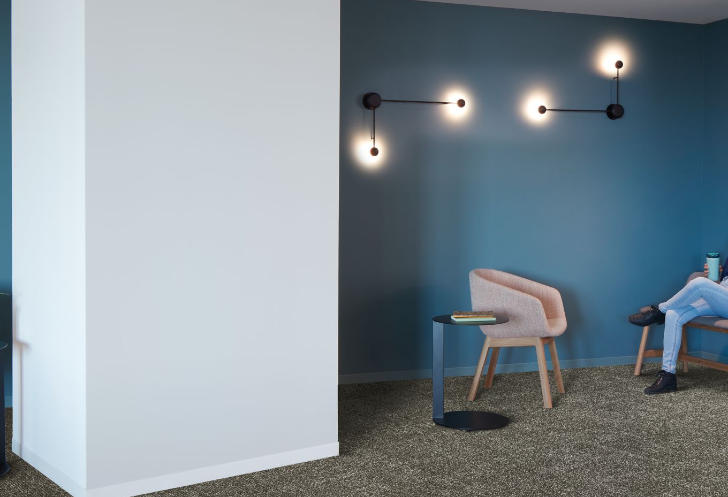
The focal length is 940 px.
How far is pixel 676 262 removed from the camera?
7472mm

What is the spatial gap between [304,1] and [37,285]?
183 centimetres

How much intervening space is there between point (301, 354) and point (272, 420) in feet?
1.11

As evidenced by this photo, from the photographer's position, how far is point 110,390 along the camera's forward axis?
13.1 ft

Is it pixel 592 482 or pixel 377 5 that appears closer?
pixel 592 482

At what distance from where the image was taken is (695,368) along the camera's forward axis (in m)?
7.04

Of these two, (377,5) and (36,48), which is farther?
(377,5)

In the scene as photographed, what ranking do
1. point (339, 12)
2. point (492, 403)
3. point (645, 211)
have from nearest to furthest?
point (339, 12)
point (492, 403)
point (645, 211)

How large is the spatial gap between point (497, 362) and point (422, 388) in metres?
0.76

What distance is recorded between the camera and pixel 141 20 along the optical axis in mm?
3999

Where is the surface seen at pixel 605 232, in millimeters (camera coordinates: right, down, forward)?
(1868, -119, 7225)

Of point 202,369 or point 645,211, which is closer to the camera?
point 202,369

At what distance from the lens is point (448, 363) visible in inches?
268

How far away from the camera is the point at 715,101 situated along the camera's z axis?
288 inches

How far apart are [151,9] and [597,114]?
4158mm

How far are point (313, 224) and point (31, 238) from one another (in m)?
1.33

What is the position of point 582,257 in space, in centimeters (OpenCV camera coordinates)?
(167, 7, 716)

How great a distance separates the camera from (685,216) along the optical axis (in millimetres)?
7464

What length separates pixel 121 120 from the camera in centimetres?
397

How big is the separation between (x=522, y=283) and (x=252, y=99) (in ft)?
9.62

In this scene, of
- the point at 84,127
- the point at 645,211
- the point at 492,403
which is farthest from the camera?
the point at 645,211

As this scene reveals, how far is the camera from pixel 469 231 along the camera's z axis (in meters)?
6.83

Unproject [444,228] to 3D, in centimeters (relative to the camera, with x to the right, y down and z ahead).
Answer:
(58, -14, 676)
